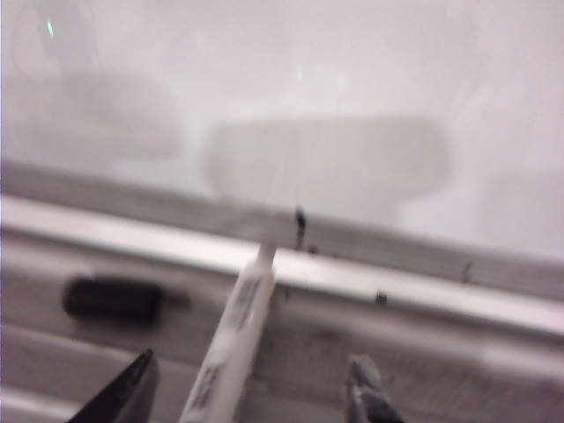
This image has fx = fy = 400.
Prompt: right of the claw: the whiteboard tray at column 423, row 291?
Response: yes

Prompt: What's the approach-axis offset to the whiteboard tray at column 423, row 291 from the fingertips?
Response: 54 mm in the pointing direction.

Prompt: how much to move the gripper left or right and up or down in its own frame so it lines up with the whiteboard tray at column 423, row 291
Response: The gripper should go 60 mm right and 25 mm down.

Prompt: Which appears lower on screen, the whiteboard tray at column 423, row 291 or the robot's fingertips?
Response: The robot's fingertips are lower in the picture.

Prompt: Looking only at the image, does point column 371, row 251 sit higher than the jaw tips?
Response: Yes.

